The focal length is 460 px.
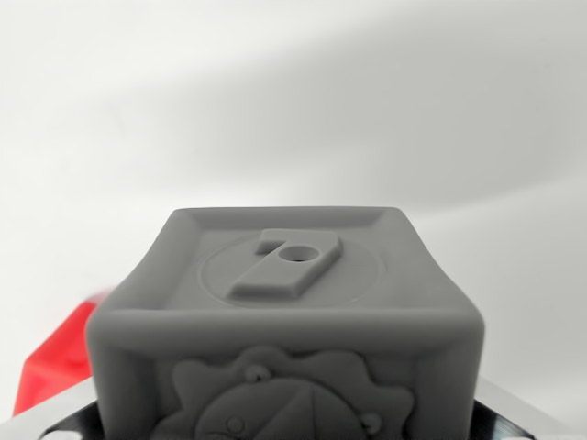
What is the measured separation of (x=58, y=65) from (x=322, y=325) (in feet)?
0.626

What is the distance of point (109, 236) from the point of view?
0.225 metres

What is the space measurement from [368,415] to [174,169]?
0.166 metres

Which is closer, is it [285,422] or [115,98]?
[285,422]

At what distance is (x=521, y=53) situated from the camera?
0.199 meters

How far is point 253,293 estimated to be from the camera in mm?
78

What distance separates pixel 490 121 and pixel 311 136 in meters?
0.079

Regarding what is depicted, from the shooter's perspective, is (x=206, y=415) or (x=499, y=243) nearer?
(x=206, y=415)

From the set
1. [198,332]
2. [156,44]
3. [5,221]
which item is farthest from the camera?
[5,221]

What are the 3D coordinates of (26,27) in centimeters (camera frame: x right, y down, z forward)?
(-11.6, -8.2, 19.8)

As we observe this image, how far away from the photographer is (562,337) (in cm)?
23.7

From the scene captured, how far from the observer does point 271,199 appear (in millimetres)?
218

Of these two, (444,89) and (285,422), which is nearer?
(285,422)

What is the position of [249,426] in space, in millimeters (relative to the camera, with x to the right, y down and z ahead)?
(-8, 32, 74)

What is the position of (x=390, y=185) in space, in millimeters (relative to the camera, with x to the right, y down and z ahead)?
(41, -17, 216)

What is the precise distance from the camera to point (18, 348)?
243mm

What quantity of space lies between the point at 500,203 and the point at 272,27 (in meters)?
0.130

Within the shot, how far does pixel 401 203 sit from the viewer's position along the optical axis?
0.716ft

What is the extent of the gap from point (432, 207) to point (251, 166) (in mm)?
87

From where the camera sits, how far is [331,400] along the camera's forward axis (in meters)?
0.072

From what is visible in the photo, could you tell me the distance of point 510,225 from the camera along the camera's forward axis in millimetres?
220

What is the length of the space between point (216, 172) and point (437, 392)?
16.1 centimetres

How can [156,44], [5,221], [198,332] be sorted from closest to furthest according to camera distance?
[198,332], [156,44], [5,221]
